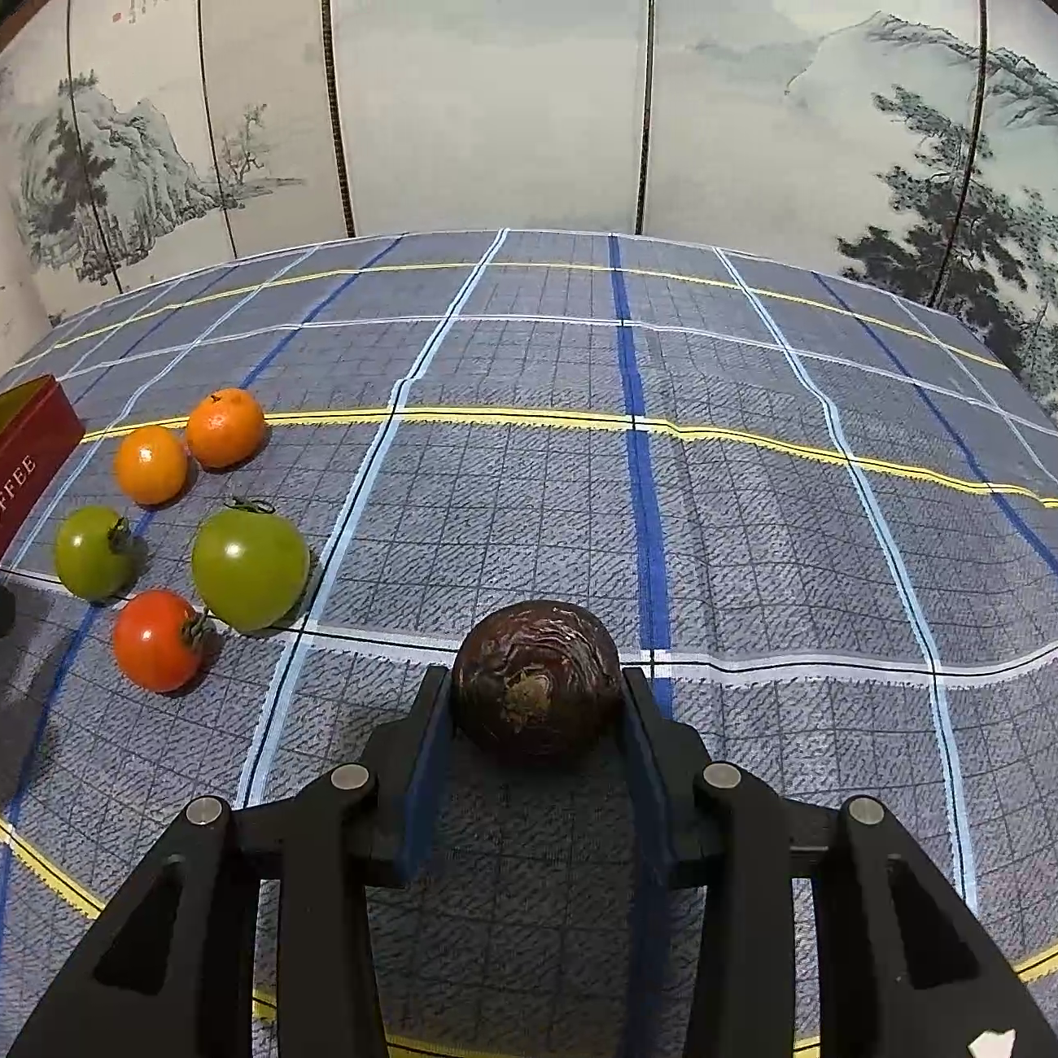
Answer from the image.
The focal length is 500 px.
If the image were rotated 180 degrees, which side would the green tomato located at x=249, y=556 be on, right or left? Right.
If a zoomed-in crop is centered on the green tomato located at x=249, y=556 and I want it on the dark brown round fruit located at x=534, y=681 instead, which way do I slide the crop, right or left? Right.
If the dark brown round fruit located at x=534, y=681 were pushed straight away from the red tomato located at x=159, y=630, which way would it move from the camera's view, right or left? Right.
